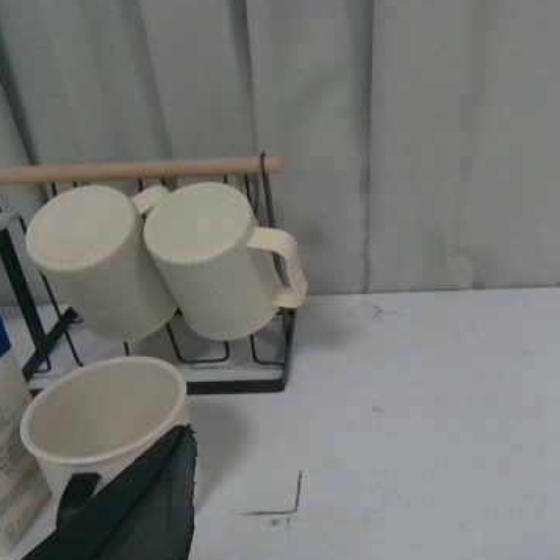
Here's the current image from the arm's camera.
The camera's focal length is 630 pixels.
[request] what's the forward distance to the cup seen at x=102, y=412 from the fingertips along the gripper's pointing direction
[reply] The remaining forward travel before the fingers are even with the cup seen at x=102, y=412 is 24 centimeters.
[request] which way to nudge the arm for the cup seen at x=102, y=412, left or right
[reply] For alignment with the cup seen at x=102, y=412, the direction of travel is left.
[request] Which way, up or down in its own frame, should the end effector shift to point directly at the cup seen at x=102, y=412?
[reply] For pointing at the cup seen at x=102, y=412, the required vertical shift in gripper coordinates is down.
